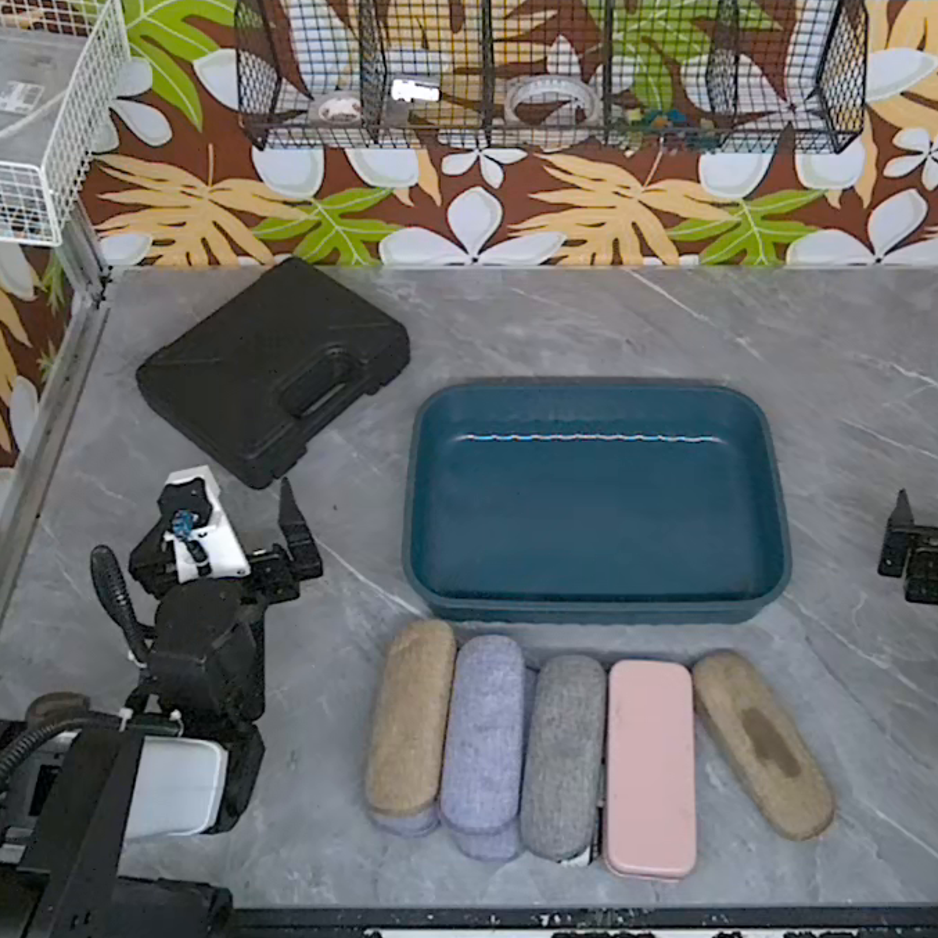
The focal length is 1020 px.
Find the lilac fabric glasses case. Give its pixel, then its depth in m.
(481, 766), 0.798 m
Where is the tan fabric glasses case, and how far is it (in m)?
(414, 690), 0.838 m
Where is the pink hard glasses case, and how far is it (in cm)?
(651, 701), 83.5 cm
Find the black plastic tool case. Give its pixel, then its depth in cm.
(247, 383), 105.8 cm
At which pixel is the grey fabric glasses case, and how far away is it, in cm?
(564, 753), 80.6 cm
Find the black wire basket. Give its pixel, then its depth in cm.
(373, 35), 97.8 cm
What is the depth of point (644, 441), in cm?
107.2
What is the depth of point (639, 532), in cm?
99.3
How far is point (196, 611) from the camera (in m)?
0.685
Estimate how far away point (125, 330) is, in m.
1.180
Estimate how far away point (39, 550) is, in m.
1.002
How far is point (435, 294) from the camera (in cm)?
122.7
